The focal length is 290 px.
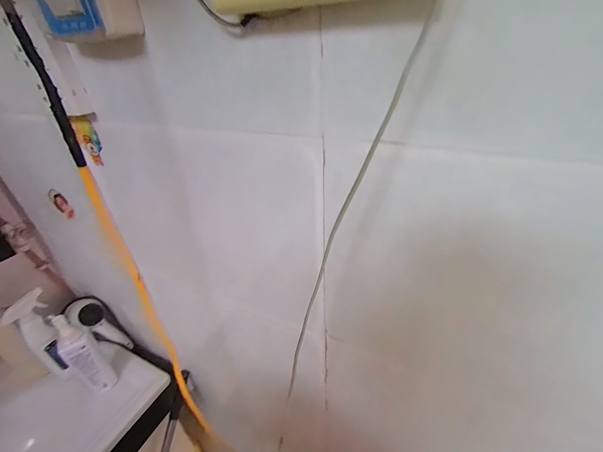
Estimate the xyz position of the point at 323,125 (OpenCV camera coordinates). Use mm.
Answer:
(20, -92, 265)

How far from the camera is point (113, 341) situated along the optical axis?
765 millimetres

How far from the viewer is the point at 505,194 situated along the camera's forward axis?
515mm

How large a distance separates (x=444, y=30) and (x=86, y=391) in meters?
0.937

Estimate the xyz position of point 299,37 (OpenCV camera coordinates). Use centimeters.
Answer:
(-0.2, -15.4, 23.5)

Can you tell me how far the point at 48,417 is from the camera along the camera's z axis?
65.6cm

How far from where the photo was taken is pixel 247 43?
0.259 metres

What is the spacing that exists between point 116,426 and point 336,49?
802 millimetres

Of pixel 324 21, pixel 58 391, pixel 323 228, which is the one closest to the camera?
pixel 324 21

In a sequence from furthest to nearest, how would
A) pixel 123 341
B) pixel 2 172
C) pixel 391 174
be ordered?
pixel 123 341 > pixel 2 172 > pixel 391 174

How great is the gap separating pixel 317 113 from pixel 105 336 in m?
0.812

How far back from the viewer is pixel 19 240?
627 mm

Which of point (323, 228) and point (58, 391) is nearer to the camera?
point (323, 228)

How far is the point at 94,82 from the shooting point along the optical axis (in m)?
0.354

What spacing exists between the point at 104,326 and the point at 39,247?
0.243 metres

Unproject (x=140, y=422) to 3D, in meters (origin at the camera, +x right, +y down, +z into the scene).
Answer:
(-0.368, 0.449, 0.658)

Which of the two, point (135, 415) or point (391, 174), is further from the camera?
point (135, 415)

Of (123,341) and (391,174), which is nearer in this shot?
(391,174)

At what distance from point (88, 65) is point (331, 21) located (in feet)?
0.999

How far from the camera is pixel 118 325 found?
75.1 centimetres

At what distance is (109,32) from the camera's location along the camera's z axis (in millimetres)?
270

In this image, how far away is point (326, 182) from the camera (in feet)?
0.965

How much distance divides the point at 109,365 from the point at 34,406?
178mm
